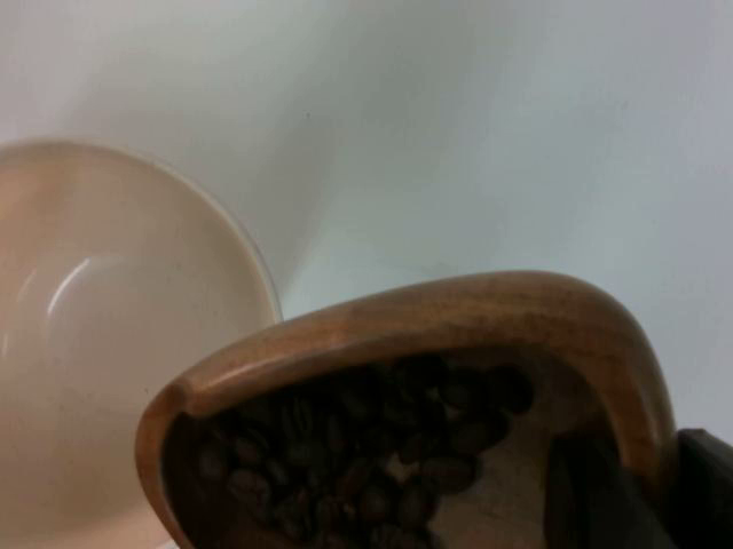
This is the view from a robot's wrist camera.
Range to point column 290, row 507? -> roughly 12.6 cm
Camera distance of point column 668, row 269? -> roughly 34.4 cm
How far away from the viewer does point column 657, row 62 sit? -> roughly 34.0 cm
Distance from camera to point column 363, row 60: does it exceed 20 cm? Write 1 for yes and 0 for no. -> 1
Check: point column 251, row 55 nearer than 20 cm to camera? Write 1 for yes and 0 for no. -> 0
